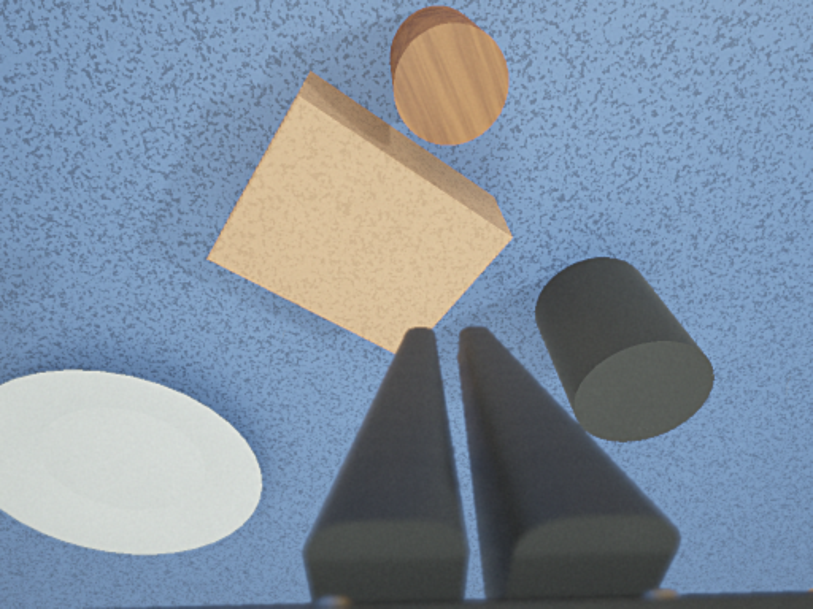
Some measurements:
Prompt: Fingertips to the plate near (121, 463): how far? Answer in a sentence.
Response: The straight-line distance between the gripper tips and the plate near (121, 463) is 0.322 m.

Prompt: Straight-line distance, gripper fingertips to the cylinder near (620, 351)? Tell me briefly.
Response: Distance from the fingertips to the cylinder near (620, 351): 0.140 m.

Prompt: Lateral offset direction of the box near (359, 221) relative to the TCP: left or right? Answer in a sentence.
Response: In the photo, the box near (359, 221) is found to the left of the gripper.

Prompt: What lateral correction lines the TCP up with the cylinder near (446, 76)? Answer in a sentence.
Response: With respect to the gripper tips, the lateral displacement of the cylinder near (446, 76) is 0.007 m to the right.

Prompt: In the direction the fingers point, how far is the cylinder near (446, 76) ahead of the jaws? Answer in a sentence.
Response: The axial distance from the jaws to the cylinder near (446, 76) is 0.101 m.

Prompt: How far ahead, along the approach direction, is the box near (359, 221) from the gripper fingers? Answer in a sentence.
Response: Along the gripper's pointing direction, the box near (359, 221) lies ahead of the fingertips by 0.109 m.

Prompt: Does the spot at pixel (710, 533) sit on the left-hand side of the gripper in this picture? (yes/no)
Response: No.

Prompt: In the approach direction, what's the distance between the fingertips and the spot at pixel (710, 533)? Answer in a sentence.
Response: Only counting the approach direction, the spot at pixel (710, 533) is forward of the fingertip plane by 0.163 m.

